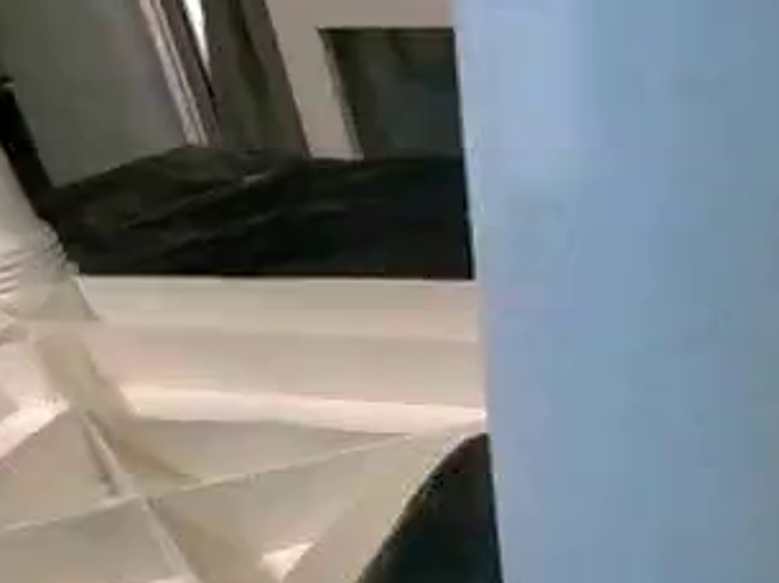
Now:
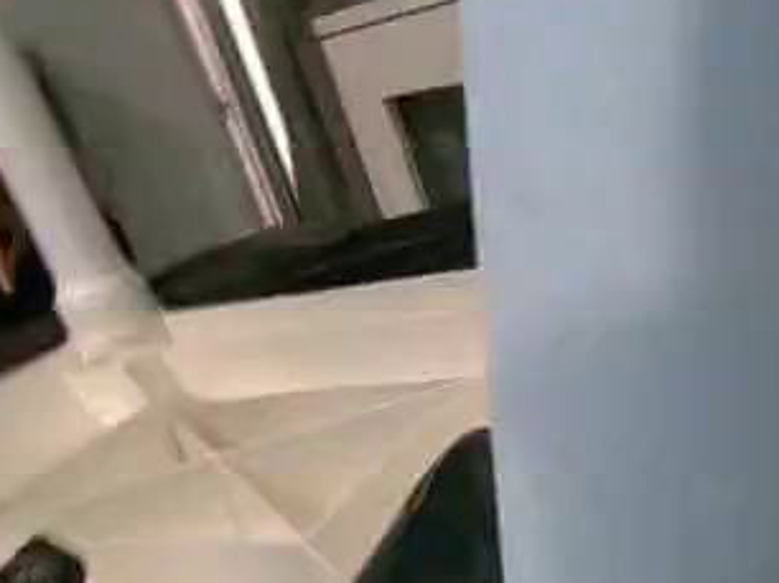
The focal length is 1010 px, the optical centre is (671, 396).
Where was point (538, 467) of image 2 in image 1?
on the gripper
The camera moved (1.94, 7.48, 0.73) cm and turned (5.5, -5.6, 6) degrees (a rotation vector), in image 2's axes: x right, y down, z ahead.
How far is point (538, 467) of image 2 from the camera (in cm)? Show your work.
In image 1: it moves with the camera, so can't triangulate
Estimated depth ~ 6.1 cm
